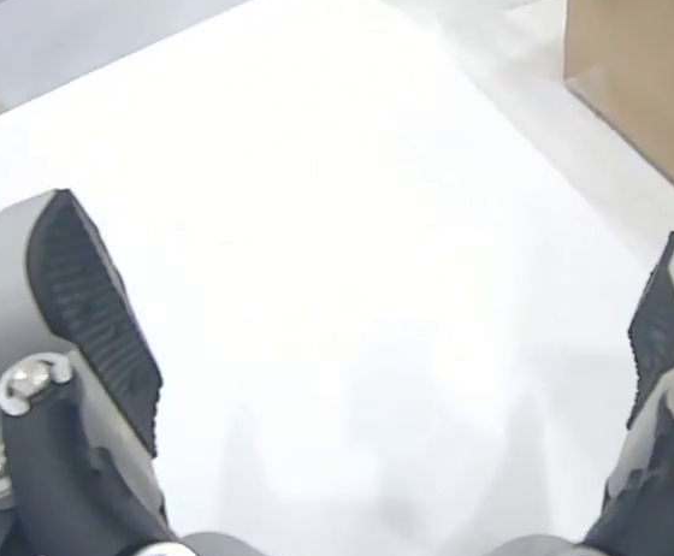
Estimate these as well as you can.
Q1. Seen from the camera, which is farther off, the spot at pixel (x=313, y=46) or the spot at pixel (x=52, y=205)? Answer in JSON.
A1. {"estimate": "spot at pixel (x=313, y=46)"}

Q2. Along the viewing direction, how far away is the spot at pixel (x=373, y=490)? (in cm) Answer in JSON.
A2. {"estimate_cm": 23.3}

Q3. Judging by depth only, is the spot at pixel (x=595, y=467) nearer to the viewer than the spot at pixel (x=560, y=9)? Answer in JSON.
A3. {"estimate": true}

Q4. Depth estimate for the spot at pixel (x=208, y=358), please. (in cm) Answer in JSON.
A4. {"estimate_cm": 27.8}

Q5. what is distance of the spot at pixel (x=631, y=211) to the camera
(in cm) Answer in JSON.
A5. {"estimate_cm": 25.6}

